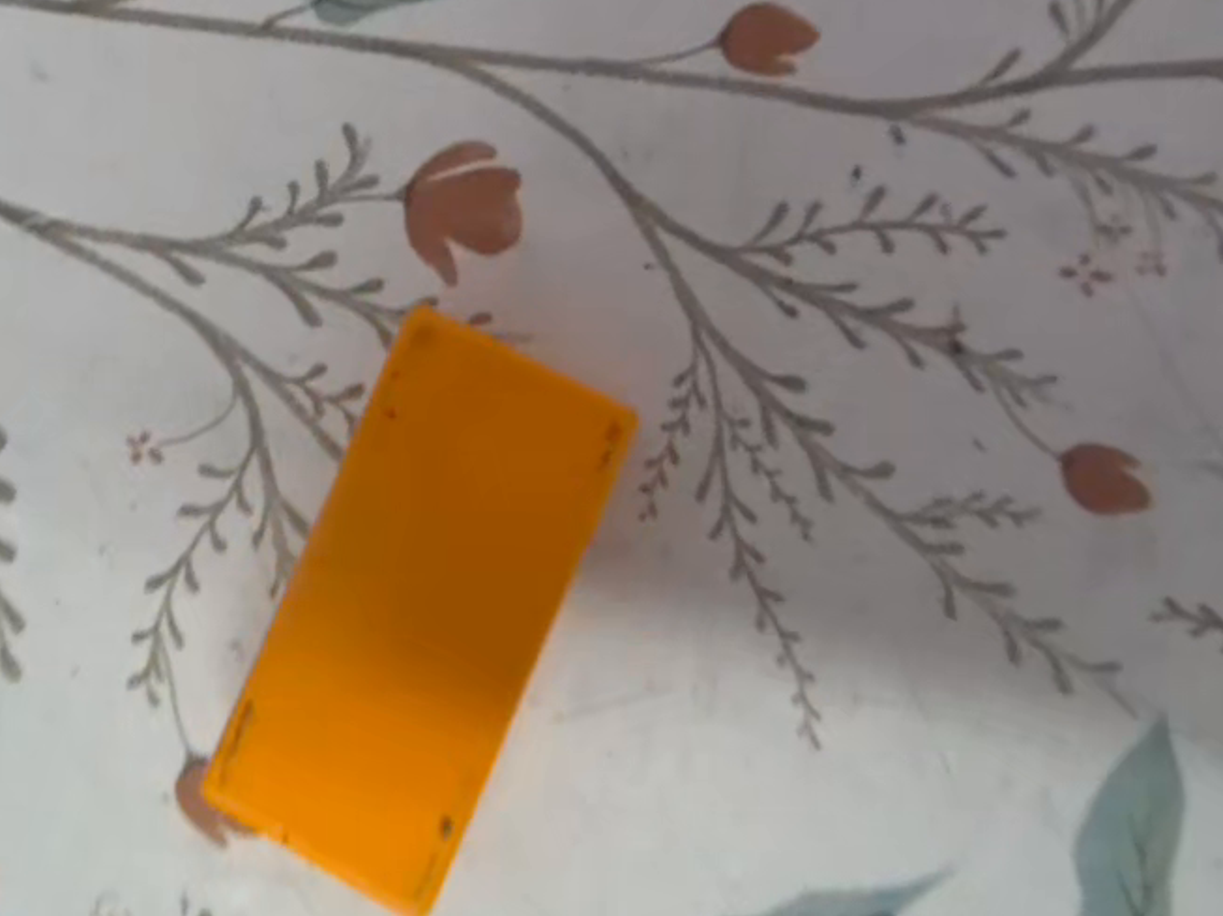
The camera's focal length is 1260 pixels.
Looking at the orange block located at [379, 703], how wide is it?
The span of the orange block located at [379, 703] from edge to edge is 2.8cm.
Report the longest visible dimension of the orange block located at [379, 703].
Measured end to end, the orange block located at [379, 703] is approximately 5.8cm.
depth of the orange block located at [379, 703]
Measured from the camera, the orange block located at [379, 703] is 13.9cm away.
